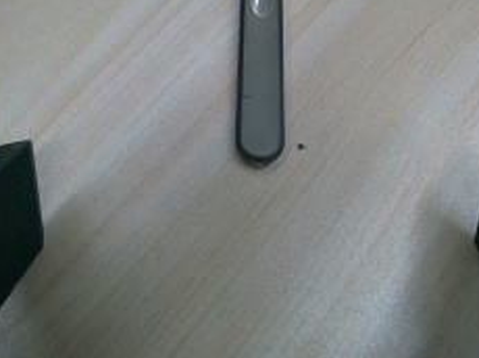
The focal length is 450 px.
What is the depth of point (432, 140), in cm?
11.0
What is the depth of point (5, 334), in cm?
9.1
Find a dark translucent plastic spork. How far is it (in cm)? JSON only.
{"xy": [259, 134], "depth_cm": 10.6}
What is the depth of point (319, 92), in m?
0.115
